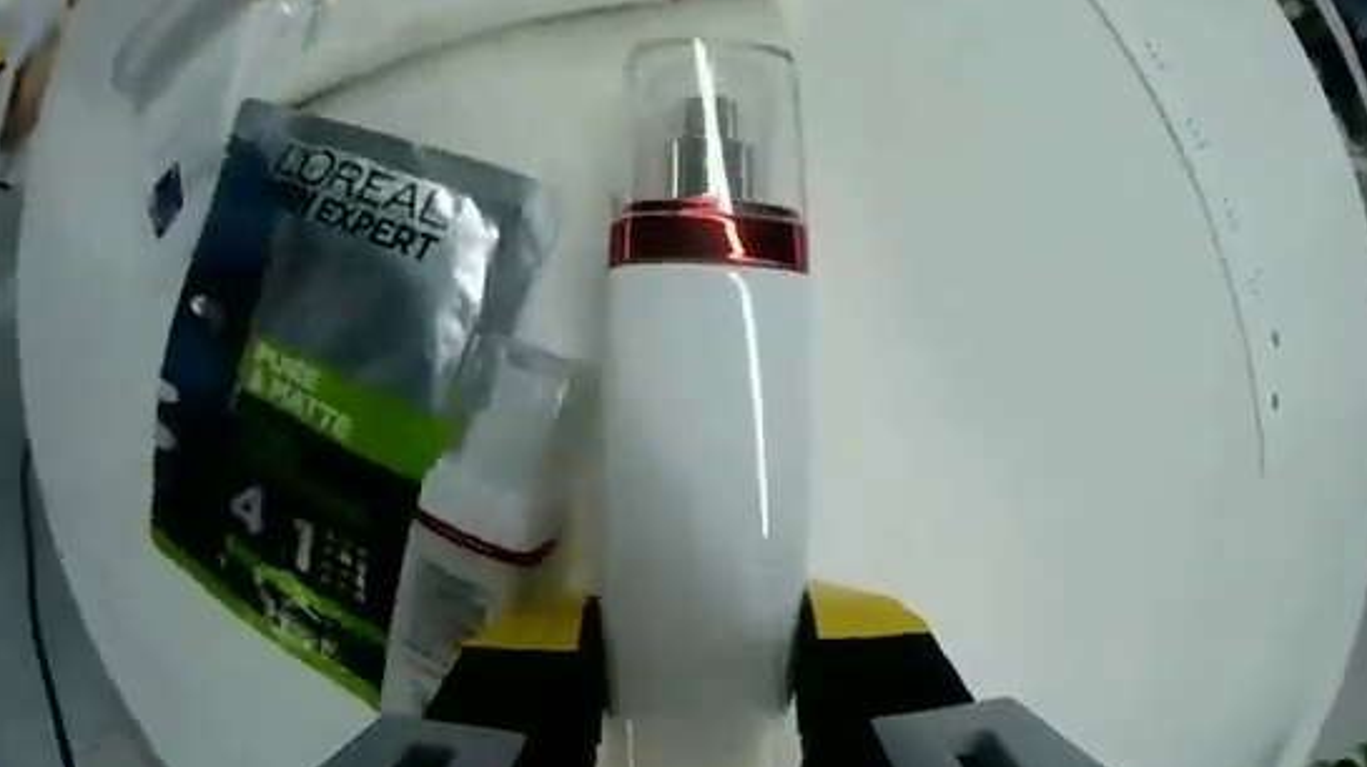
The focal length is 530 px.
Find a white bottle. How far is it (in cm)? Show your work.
Position in the image: (706, 384)
Opposite edges: (603, 422), (808, 422)
Apparent size = 808 - 603 = 205 px
Real size: about 3.9 cm
Depth = focal length * real size / apparent size = 530 * 3.9 / 205 = 10.1 cm
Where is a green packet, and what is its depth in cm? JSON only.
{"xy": [364, 264], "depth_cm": 11.8}
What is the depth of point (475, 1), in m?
0.110
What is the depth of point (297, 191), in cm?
11.7
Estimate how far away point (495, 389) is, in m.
0.120
